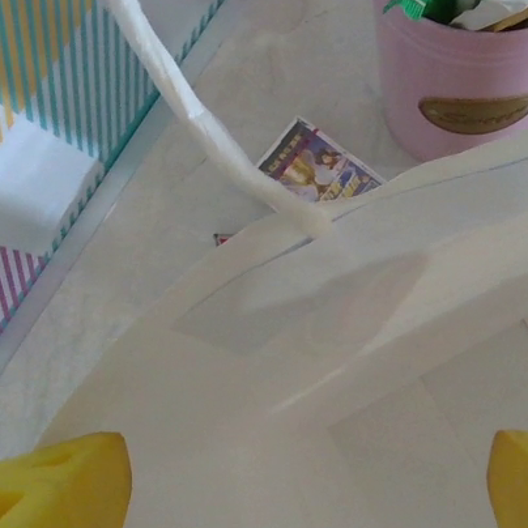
- lateral and vertical gripper move to the pink cup: Right: 0.070 m and up: 0.043 m
- the pink cup along-axis offset from the gripper tips: 0.172 m
